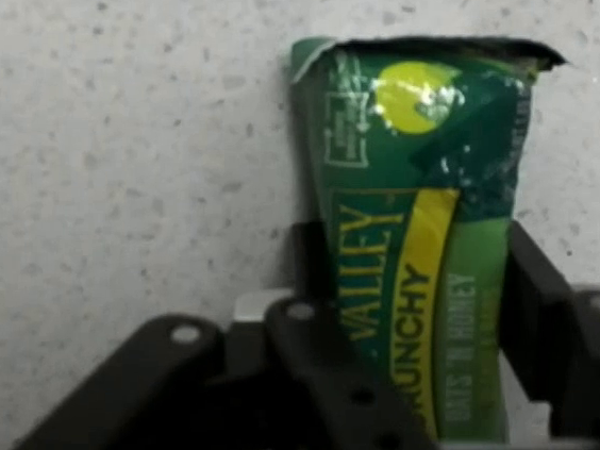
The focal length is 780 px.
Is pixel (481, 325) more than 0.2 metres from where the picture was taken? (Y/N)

N.

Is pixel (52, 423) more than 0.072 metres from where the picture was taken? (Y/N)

Y.

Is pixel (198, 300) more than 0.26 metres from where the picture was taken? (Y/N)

N.

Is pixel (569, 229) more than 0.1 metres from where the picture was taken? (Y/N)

Y.

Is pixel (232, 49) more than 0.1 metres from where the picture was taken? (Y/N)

Y.

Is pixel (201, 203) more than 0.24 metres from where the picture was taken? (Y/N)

N.

